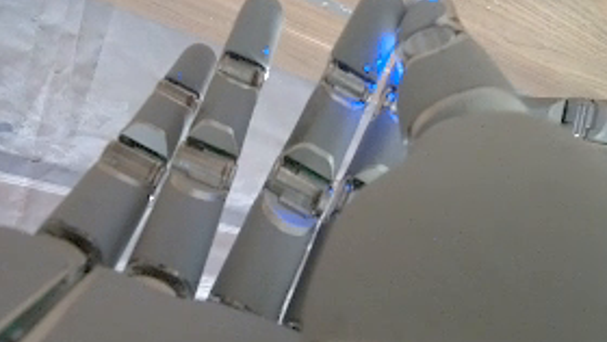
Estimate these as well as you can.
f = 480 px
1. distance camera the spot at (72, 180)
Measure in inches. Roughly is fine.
21 inches
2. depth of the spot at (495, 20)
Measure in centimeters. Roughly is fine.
35 centimeters
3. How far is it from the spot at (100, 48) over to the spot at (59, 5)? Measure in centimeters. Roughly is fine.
6 centimeters
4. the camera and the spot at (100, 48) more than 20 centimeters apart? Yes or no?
yes
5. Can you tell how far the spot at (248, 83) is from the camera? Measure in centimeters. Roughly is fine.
14 centimeters
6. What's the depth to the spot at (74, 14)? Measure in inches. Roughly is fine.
21 inches
